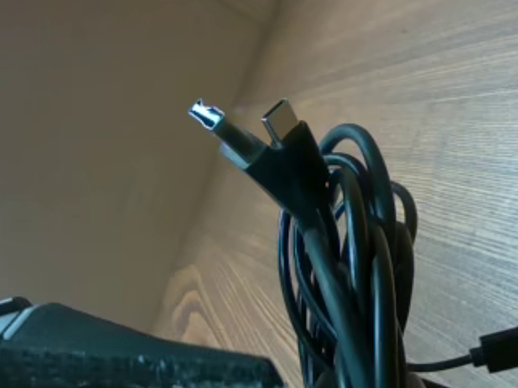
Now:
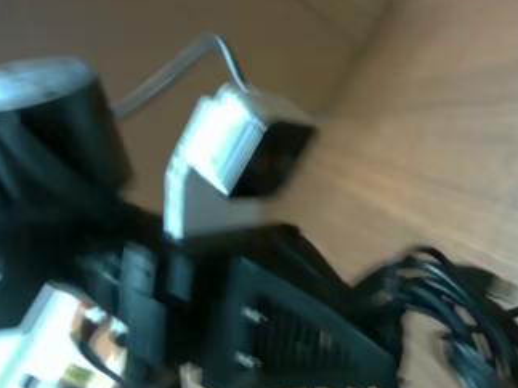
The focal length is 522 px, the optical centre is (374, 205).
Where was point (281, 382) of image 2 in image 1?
moved
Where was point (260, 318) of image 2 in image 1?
moved
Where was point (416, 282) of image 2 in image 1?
moved
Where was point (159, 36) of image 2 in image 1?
[40, 46]
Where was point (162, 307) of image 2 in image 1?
moved
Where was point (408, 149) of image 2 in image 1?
[327, 124]
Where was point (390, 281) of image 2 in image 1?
moved
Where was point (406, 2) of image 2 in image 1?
out of view
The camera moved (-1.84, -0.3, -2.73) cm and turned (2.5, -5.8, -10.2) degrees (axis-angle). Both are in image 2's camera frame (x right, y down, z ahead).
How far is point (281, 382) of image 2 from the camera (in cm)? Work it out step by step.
In image 1: it moved, so can't triangulate
Estimated depth ≈ 21.5 cm
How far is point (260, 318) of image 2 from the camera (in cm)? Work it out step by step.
In image 1: it moved, so can't triangulate
Estimated depth ≈ 21.4 cm
